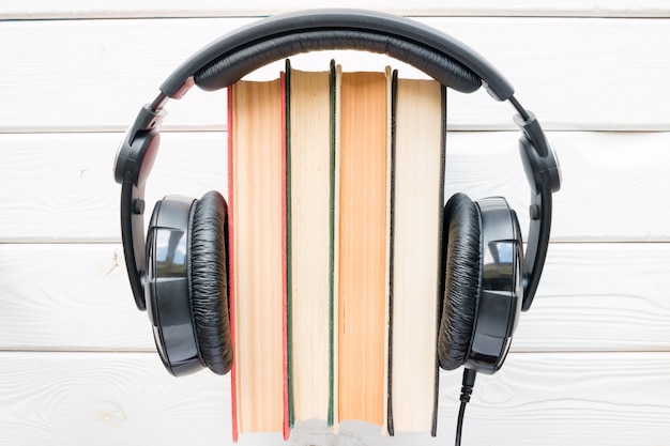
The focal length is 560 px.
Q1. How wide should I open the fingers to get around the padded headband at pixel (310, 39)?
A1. 20.2 cm

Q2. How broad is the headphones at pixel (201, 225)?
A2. 24.1 cm

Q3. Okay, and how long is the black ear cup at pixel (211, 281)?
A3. 10.0 cm

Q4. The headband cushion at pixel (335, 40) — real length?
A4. 14.2 cm

